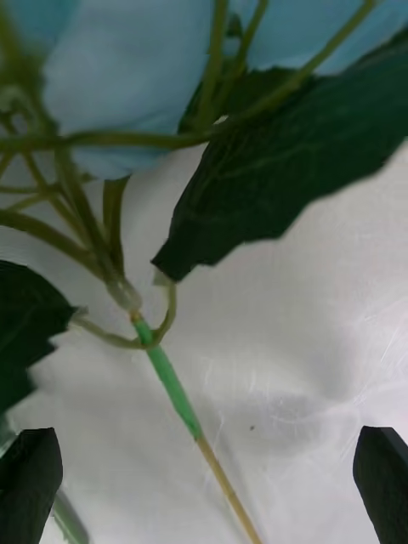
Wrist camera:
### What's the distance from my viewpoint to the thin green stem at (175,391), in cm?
~11.6 cm

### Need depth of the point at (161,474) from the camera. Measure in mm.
~126 mm

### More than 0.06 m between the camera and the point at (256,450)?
Yes

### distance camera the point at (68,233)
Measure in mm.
~104 mm

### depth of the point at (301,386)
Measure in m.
~0.114 m

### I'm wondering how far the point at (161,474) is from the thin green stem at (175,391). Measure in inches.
~1.5 in

